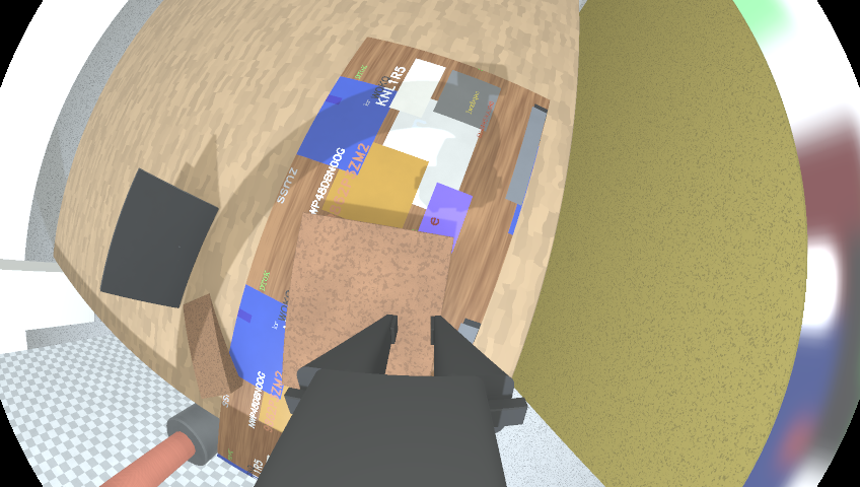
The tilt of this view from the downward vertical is 6 deg.
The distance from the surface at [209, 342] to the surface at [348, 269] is 9 inches.
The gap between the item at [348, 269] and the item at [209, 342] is 3 inches.
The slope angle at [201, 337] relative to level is 13 deg.
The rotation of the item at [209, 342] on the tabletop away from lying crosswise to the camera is 70 deg.
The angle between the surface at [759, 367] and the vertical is 0 deg.
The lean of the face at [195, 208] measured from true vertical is 24 deg.
